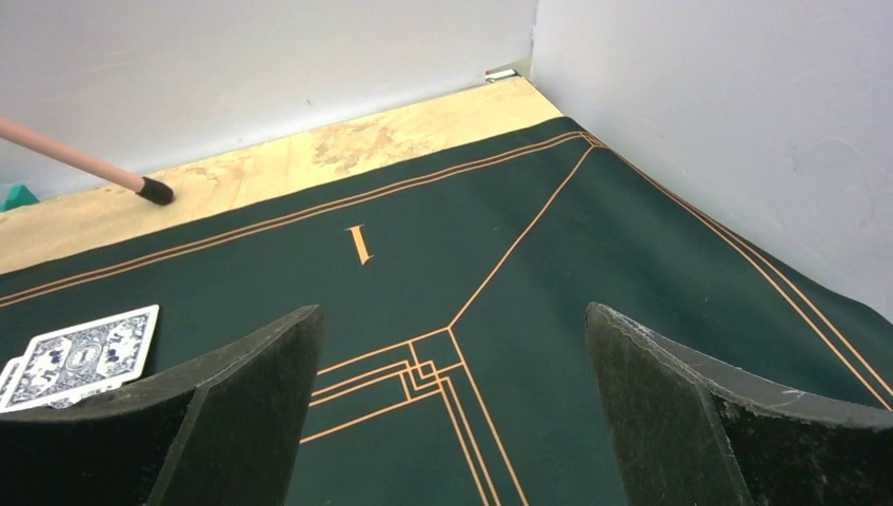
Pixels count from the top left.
Prompt: remaining fingertip advance to the card seen at (x=82, y=358)? Reply in plain English.
Response: 7.6 cm ahead.

Prompt: I need to line up with the card seen at (x=82, y=358). How far sideways? Reply in plain English.
Response: 24.6 cm to the left, roughly.

